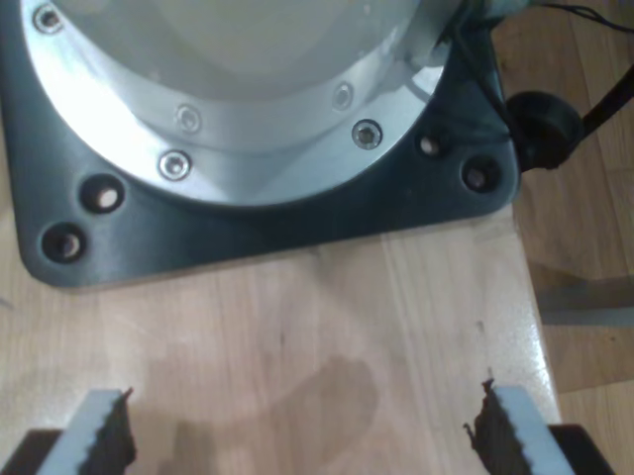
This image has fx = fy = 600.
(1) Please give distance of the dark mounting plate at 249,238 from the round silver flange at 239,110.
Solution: 0.063m
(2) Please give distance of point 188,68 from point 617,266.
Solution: 0.993m
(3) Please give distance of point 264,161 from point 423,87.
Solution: 0.048m
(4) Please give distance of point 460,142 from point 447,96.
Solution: 0.021m
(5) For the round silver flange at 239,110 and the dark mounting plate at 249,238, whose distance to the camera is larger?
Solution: The dark mounting plate
